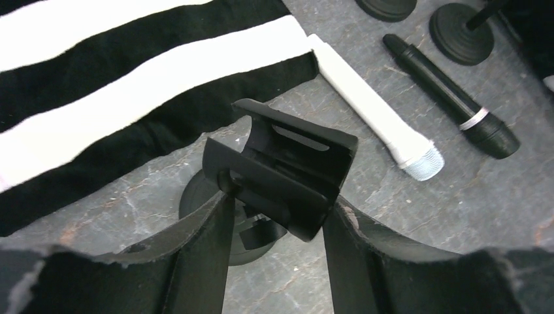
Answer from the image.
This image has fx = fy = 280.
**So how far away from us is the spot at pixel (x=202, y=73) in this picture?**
299 mm, roughly.

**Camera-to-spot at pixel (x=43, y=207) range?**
255 mm or so.

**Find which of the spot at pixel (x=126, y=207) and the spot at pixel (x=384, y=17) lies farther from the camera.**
That would be the spot at pixel (x=384, y=17).

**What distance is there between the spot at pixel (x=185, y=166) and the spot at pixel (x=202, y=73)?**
My estimate is 102 mm.

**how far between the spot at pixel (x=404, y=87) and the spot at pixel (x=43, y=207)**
I'd say 448 mm.

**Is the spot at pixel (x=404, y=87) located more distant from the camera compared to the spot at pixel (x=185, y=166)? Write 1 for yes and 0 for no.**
1

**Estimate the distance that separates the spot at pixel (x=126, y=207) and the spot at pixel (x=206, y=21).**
Somewhere around 224 mm.

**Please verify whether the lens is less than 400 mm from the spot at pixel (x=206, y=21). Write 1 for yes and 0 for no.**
1

